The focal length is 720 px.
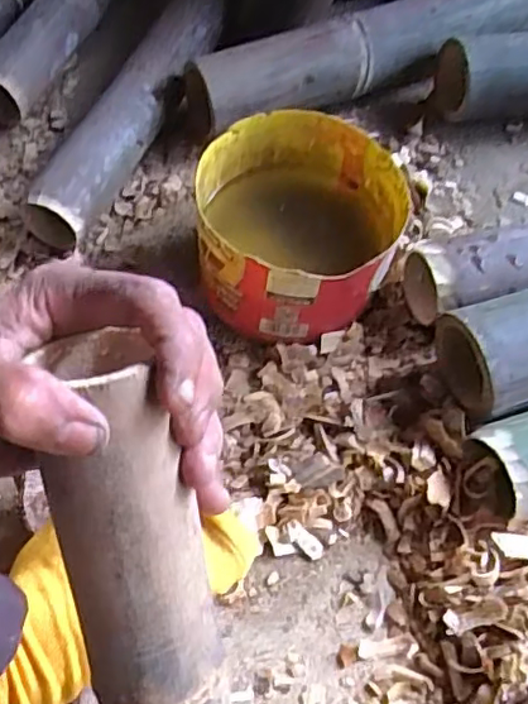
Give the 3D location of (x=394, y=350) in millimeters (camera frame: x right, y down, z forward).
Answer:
(99, 0, 561)

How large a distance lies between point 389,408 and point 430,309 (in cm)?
9.8

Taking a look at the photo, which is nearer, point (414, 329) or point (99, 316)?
point (99, 316)

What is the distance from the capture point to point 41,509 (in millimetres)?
428

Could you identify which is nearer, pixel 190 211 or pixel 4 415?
pixel 4 415

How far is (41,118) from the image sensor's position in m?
0.685

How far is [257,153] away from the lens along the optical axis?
57.1cm

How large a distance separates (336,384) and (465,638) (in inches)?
7.66

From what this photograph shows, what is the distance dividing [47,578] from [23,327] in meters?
0.177

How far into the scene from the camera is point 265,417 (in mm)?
521

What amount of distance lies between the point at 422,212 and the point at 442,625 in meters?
0.331

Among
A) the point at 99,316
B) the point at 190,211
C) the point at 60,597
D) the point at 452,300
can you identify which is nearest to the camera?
the point at 99,316

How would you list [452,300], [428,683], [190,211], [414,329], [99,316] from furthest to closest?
1. [190,211]
2. [414,329]
3. [452,300]
4. [428,683]
5. [99,316]

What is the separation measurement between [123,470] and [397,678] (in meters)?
0.305

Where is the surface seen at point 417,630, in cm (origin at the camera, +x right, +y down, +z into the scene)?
(9.7, 17.8, 45.8)

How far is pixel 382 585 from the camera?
0.474m

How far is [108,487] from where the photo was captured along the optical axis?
0.733ft

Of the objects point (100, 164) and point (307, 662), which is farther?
point (100, 164)

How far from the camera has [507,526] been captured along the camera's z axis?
46.4 centimetres

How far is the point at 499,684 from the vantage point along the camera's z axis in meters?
0.422

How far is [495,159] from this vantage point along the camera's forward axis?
2.172 ft

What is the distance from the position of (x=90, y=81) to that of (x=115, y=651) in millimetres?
602

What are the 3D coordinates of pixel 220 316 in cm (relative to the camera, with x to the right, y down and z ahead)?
(-3.5, -2.7, 56.1)
